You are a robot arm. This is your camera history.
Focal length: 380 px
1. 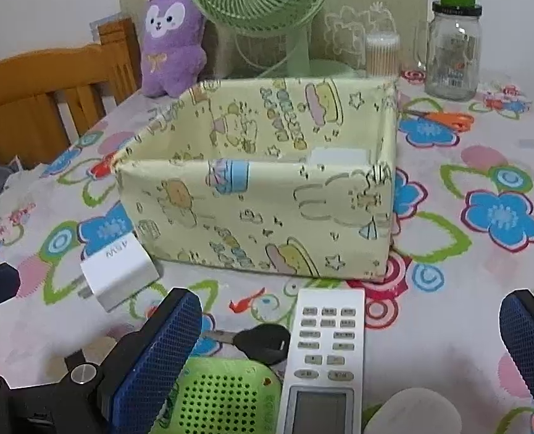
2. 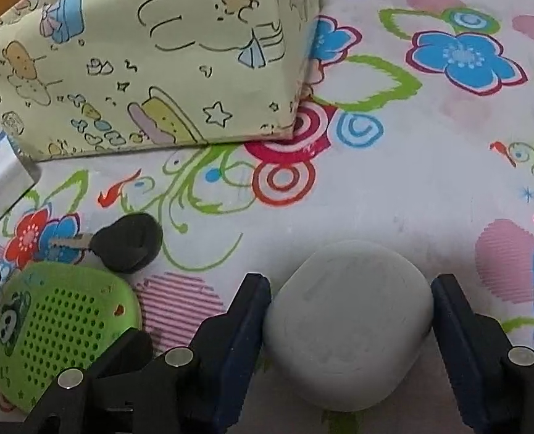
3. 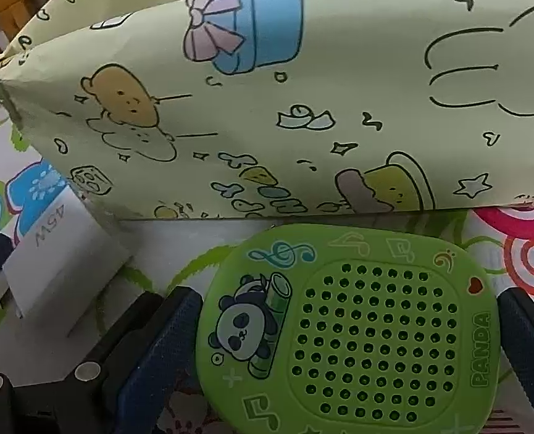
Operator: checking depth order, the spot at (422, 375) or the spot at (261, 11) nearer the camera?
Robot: the spot at (261, 11)
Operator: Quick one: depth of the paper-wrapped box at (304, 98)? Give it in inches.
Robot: 3.7 inches
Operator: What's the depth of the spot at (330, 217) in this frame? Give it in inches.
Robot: 6.0 inches
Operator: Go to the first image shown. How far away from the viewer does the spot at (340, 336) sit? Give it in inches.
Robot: 8.5 inches
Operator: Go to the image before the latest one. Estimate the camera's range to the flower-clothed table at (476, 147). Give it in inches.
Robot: 6.4 inches
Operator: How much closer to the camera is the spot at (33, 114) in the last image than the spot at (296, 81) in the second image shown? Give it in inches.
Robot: 2.8 inches
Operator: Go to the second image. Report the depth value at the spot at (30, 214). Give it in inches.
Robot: 8.1 inches
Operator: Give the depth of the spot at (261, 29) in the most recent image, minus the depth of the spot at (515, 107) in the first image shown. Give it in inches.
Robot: -14.7 inches
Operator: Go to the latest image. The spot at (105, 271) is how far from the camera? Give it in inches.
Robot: 6.3 inches
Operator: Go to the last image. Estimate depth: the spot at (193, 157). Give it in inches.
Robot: 4.8 inches
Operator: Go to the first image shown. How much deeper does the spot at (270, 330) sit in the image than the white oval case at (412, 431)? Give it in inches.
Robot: 3.4 inches
